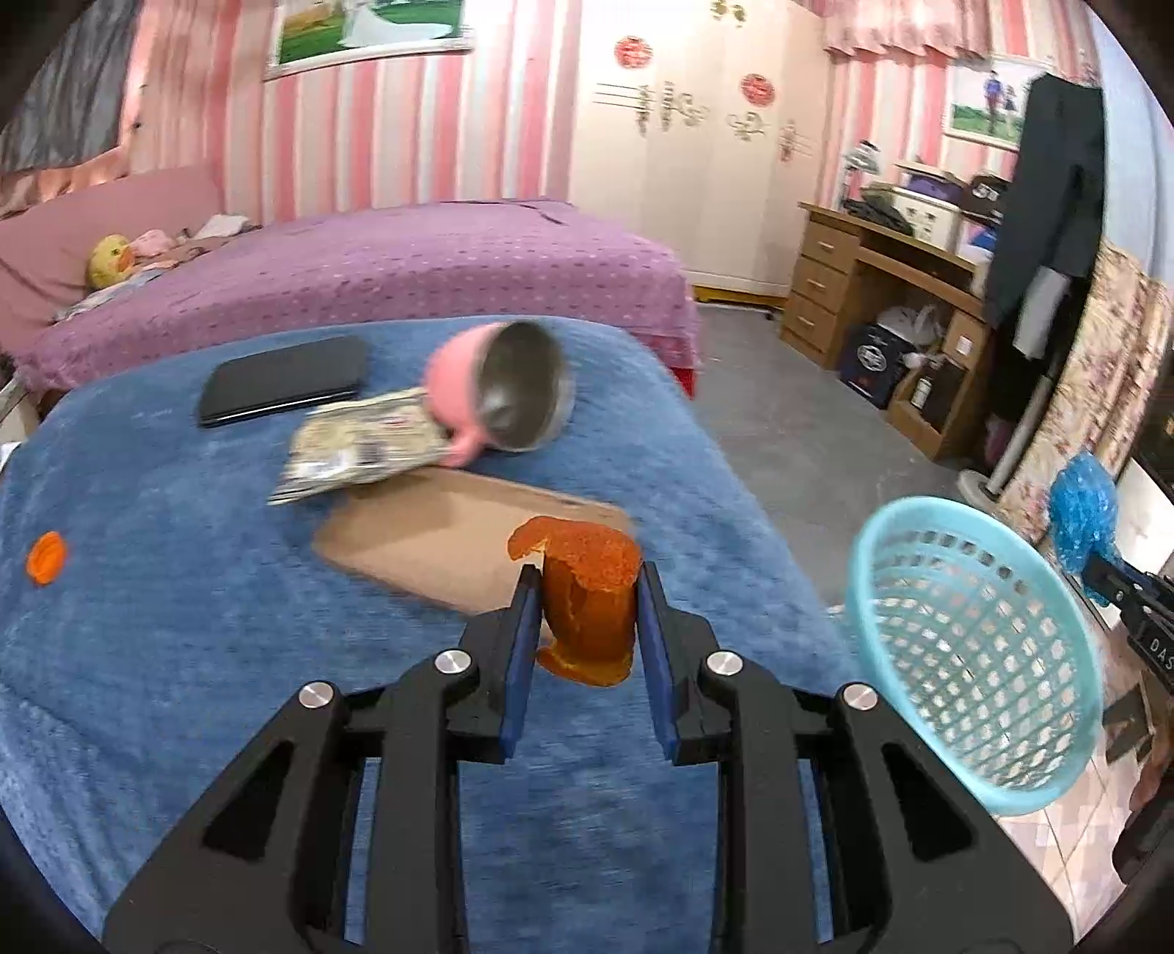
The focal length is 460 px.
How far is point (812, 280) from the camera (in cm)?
184.3
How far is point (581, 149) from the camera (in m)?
1.842
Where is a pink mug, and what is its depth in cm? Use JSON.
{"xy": [499, 382], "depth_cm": 30.1}
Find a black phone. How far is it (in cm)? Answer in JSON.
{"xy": [328, 369], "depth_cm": 31.3}
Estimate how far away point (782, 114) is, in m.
1.851
